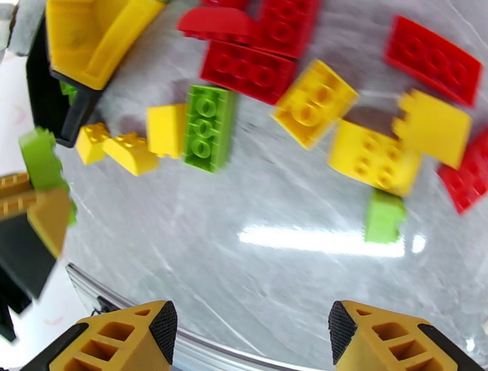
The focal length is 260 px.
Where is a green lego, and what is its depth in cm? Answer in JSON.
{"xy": [212, 105], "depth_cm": 17.8}
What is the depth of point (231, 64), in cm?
16.1
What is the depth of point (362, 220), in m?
0.17
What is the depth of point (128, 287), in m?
0.38
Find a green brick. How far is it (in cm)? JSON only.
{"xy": [43, 164], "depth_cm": 10.6}
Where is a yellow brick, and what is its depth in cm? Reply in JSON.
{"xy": [319, 98], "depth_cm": 14.5}
